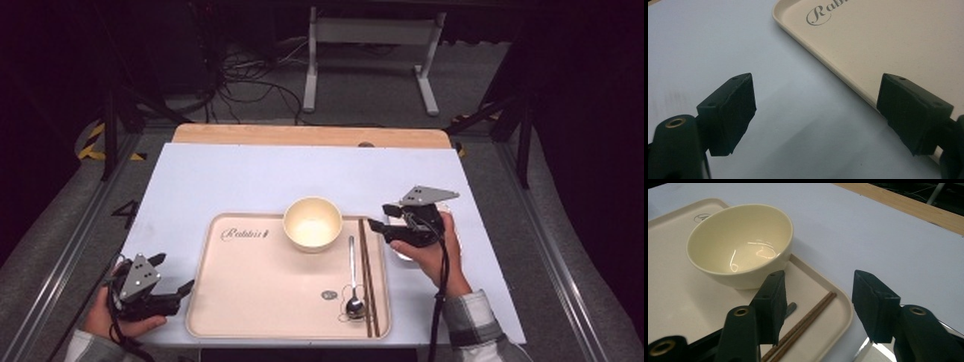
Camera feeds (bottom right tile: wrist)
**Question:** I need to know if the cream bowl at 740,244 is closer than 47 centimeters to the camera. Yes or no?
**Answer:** yes

